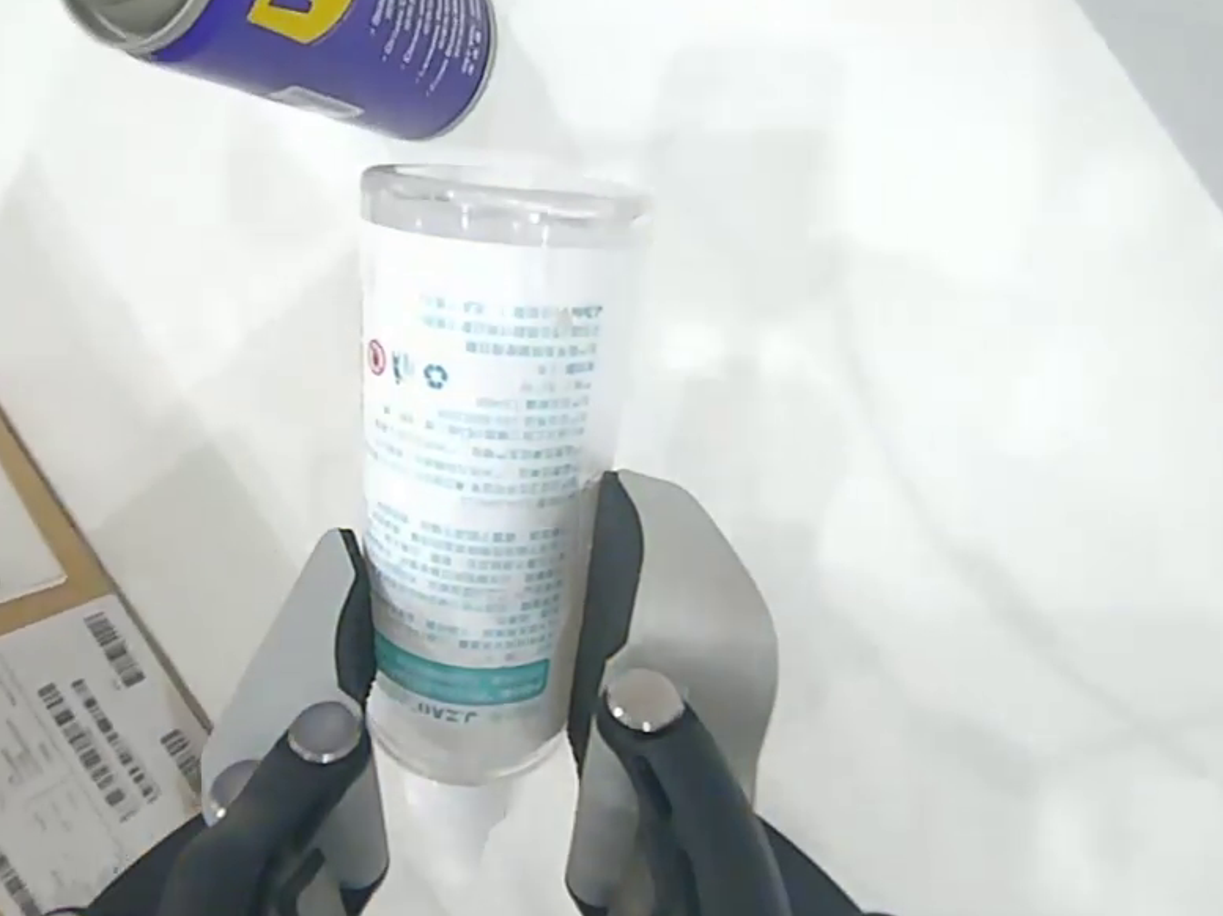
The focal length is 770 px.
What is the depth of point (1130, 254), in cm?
14.7
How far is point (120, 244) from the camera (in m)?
0.263
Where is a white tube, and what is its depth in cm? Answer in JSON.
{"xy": [498, 296], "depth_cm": 8.7}
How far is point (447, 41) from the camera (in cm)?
16.8
